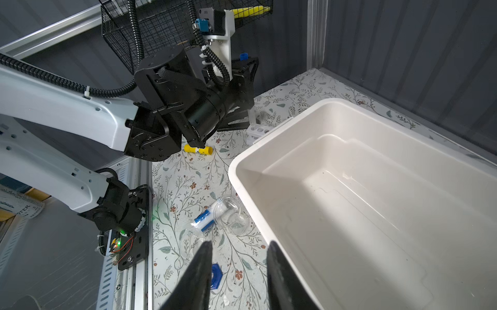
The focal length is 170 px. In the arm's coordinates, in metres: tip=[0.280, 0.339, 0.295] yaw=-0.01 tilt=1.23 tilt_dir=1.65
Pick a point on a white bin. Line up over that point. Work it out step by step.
White bin: pixel (375, 207)
Going straight down, the gripper lands at: (278, 300)
Offset right in the image ≈ 0.204 m
Offset up in the image ≈ 0.124 m
Image right, in the arm's axes = (cos(yaw), sin(yaw)) = (cos(-0.01), sin(-0.01)) = (1.000, -0.010)
Image up, in the arm's axes = (-sin(yaw), cos(yaw)) = (0.010, 1.000)
Move = offset right × image right + offset up × image up = 0.204 × (1.000, -0.010) + 0.124 × (0.010, 1.000) = (0.205, 0.122) m
New position = tip + move = (0.280, 0.339) + (0.205, 0.122) = (0.485, 0.461) m
Length of the move = √(0.205² + 0.122²) = 0.239 m
Lined up before the move (within 0.02 m)? 0.239 ≥ 0.02, so no
